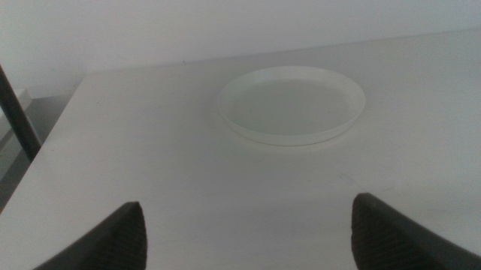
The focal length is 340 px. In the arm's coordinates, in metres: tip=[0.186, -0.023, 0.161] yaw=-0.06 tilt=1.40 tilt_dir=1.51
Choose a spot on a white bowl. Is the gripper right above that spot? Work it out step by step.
White bowl: at (291, 104)
Spot straight below the gripper: below the picture
Gap right in the picture ≈ 0.061 m
Gap up in the picture ≈ 0.321 m
Picture right, in the arm's axes = (cos(yaw), sin(yaw)) = (cos(-0.06), sin(-0.06)) = (0.998, -0.060)
Picture up, in the arm's axes = (-sin(yaw), cos(yaw)) = (0.060, 0.998)
Move = gap right × picture right + gap up × picture up = 0.061 × (0.998, -0.060) + 0.321 × (0.060, 0.998) = (0.080, 0.317) m
New position = tip + move = (0.186, -0.023) + (0.080, 0.317) = (0.266, 0.294) m
Distance to move = √(0.080² + 0.317²) = 0.327 m
Lined up (within 0.02 m)? 0.327 ≥ 0.02, so no
